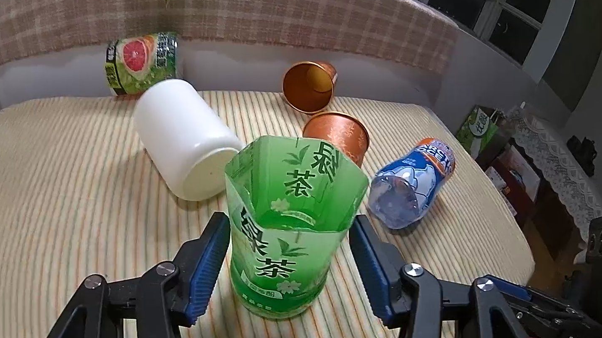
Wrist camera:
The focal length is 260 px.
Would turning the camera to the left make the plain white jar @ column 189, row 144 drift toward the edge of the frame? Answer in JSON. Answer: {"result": "no"}
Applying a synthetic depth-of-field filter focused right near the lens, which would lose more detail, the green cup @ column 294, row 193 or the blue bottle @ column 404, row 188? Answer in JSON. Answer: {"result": "the blue bottle"}
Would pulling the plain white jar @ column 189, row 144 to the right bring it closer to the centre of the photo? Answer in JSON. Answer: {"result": "yes"}
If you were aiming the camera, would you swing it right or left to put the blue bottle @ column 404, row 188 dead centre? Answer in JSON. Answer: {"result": "right"}
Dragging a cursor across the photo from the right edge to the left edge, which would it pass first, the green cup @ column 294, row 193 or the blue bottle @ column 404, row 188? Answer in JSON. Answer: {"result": "the blue bottle"}
